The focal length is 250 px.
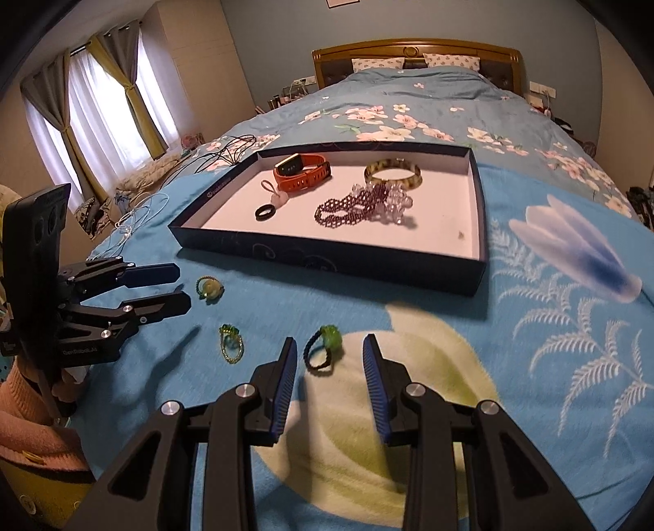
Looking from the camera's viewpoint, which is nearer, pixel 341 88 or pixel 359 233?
pixel 359 233

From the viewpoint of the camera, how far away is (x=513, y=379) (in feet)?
0.328

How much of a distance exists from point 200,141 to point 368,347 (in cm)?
277.8

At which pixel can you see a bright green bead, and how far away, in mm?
(323, 347), 142 mm

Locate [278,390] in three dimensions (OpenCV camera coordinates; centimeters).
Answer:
(-1.8, 3.8, 8.2)

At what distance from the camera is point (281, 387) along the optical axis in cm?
8.6

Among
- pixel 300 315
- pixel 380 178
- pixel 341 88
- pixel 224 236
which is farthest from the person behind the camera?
pixel 341 88

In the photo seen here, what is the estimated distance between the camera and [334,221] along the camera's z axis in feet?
0.711

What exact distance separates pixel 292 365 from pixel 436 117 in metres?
0.909

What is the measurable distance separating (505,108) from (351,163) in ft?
3.945

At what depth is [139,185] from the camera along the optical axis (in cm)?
156.2

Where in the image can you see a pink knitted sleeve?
[28, 391]

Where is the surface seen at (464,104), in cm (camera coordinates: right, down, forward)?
(61.7, -81.3, 80.1)

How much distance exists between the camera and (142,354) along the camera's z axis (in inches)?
6.48

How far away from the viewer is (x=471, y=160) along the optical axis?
0.683 feet

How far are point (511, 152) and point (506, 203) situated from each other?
45.7 centimetres

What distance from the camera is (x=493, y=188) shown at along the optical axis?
20.6 cm

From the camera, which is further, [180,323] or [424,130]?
[424,130]

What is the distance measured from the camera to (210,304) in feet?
0.608
